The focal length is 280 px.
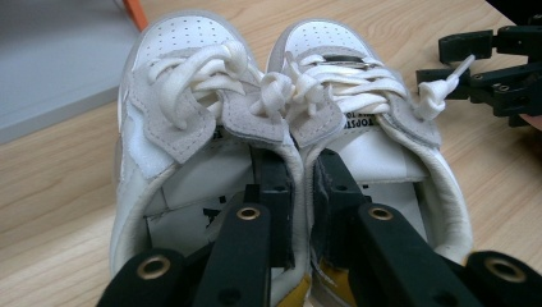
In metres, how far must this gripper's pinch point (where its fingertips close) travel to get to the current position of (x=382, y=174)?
0.034

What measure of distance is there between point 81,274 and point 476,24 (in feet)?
1.367

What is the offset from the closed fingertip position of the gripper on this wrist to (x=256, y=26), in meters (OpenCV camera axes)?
(-0.023, -0.124, 0.140)

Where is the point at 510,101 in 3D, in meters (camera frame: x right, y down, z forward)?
(0.156, -0.034, 0.180)

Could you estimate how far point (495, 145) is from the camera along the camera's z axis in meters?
0.231

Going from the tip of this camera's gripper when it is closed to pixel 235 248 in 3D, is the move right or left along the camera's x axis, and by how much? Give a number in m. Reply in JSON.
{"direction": "left", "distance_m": 0.017}

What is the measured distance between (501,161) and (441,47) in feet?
0.372

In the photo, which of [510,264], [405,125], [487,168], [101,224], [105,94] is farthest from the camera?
[487,168]

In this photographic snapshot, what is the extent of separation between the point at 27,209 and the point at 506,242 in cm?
31.2

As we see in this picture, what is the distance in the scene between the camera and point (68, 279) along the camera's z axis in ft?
0.486

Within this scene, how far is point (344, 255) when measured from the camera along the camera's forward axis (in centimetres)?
7.8

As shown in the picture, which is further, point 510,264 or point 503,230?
point 503,230

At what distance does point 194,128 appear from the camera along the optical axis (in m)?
0.084

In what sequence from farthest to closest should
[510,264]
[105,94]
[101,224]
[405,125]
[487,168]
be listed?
1. [487,168]
2. [105,94]
3. [101,224]
4. [405,125]
5. [510,264]

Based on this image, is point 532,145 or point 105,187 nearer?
point 105,187

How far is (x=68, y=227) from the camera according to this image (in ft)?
0.523

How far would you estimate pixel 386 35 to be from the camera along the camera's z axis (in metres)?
0.273

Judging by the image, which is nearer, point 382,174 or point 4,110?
point 382,174

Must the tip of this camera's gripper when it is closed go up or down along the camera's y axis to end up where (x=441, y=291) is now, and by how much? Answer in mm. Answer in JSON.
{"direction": "down", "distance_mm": 16}

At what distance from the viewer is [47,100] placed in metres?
0.182

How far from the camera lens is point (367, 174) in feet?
0.328

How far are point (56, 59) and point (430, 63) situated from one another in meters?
0.313

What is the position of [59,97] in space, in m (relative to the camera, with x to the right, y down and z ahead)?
(-0.142, -0.037, 0.184)

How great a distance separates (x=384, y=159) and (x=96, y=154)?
17.5 cm

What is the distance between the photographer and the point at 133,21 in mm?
218

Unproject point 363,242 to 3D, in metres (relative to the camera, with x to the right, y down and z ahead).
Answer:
(0.022, 0.021, 0.066)
